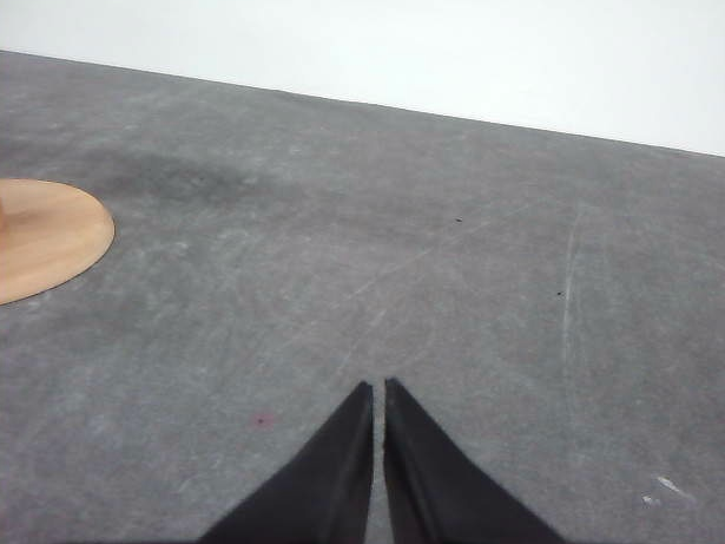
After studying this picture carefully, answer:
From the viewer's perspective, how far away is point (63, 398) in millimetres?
260

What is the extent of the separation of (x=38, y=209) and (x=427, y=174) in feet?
1.09

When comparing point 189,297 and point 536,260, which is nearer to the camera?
point 189,297

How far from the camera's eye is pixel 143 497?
0.22m

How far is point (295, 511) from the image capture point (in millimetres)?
73

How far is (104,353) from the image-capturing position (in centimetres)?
28.6

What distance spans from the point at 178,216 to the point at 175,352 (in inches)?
6.05

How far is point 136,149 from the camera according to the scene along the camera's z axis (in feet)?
1.67

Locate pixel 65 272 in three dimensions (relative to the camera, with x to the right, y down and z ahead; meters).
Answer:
(-0.182, 0.000, 0.334)

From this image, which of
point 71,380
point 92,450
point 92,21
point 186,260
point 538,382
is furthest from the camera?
point 92,21

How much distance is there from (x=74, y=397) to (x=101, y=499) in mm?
62

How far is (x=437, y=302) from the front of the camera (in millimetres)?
352

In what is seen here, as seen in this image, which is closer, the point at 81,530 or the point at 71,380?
the point at 81,530

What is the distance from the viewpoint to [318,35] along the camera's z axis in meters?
0.67

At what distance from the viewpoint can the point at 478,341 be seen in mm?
323

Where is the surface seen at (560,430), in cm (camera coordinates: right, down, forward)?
(10.1, 8.1, 27.1)

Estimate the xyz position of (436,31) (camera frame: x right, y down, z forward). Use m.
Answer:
(0.090, -0.293, 0.649)

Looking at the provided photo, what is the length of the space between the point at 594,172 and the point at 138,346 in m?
0.49

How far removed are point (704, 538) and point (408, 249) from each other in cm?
25.0

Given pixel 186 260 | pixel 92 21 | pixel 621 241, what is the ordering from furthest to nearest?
pixel 92 21, pixel 621 241, pixel 186 260

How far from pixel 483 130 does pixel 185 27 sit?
1.319 feet

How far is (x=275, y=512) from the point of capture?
2.88 inches

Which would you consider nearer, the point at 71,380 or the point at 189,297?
the point at 71,380
